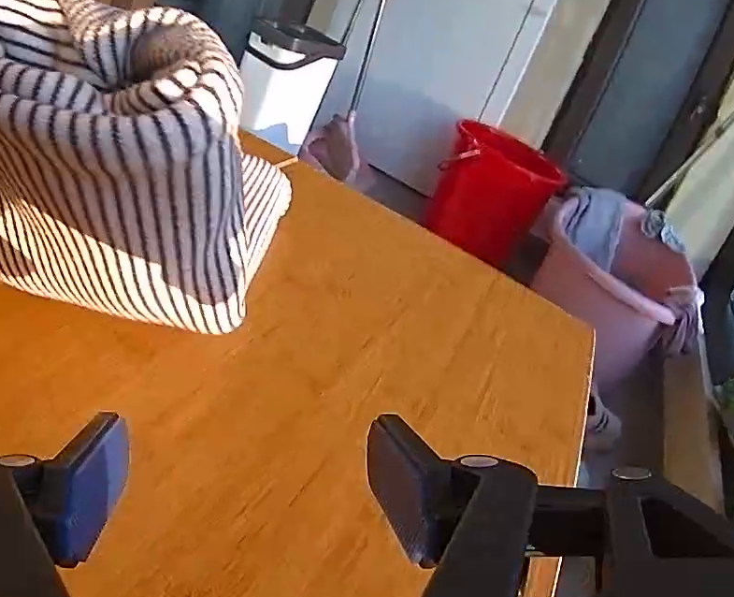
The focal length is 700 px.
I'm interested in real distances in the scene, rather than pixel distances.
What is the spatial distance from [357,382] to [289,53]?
148.5 centimetres

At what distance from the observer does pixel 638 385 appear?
1683mm

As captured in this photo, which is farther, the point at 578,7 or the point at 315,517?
the point at 578,7

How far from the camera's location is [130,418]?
0.26 m

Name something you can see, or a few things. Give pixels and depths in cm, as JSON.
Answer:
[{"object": "wooden table", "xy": [144, 380], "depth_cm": 28.1}]

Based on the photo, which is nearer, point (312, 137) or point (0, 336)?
point (0, 336)

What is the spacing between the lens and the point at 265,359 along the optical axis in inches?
12.95

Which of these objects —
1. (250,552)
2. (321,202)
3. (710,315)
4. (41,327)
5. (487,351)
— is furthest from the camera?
(710,315)

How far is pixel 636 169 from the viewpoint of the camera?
2073 mm

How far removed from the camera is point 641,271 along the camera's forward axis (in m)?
1.82

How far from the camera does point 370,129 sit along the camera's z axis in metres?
2.27

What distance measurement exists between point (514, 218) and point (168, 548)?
1.78 m

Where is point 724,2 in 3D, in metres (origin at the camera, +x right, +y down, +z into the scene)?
(1.124, -0.860, 1.771)

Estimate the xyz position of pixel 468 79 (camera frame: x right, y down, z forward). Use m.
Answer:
(0.337, -0.684, 2.110)

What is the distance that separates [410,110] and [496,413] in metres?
1.94

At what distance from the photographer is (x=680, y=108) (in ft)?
6.39

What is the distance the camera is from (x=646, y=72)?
194.9cm

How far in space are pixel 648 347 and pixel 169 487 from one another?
1.59 m
